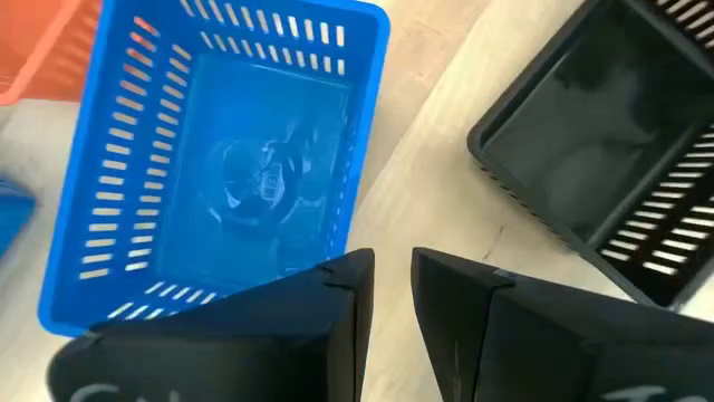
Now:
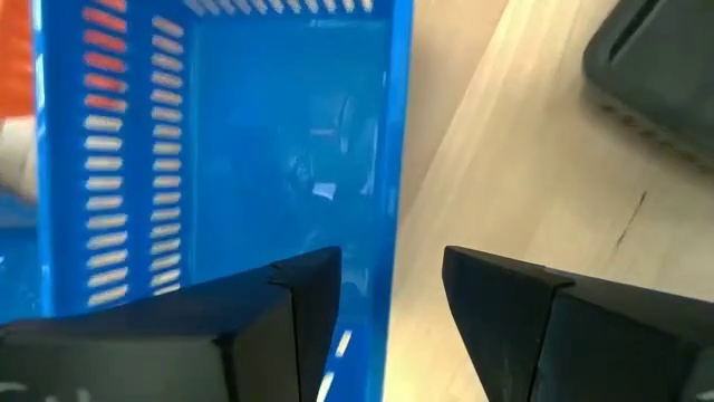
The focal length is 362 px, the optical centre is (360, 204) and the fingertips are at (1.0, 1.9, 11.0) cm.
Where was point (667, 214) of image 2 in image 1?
[513, 242]
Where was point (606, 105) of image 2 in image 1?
[482, 168]
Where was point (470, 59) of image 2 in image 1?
[404, 121]
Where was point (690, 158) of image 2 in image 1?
[524, 205]
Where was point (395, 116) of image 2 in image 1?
[356, 166]
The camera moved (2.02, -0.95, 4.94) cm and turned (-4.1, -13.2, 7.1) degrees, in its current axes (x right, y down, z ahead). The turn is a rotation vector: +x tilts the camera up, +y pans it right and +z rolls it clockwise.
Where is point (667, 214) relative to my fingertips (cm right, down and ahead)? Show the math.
Same point in image 1: (513, 242)
Lens distortion: too large to triangulate
Depth: about 12.9 cm
Right of the camera: about 11.1 cm
Down from the camera: about 0.4 cm
From the fingertips = (right, down, depth) - fingertips = (11.1, 0.4, 12.9) - (1.0, 1.9, 11.0) = (10.1, -1.5, 1.9) cm
Between the fingers? no
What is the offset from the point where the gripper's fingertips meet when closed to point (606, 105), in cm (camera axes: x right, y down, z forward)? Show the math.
Same point in image 1: (482, 168)
Lens distortion: small, but the point shifts too little to triangulate reliably
Depth: about 13.1 cm
Right of the camera = (x - centre x) * depth / focal length = (606 - 360) * 13.1 / 362 = 8.9 cm
Down from the camera = (y - centre y) * depth / focal length = (105 - 204) * 13.1 / 362 = -3.6 cm
From the fingertips = (right, down, depth) - fingertips = (8.9, -3.6, 13.1) - (1.0, 1.9, 11.0) = (7.9, -5.5, 2.1) cm
Between the fingers? no
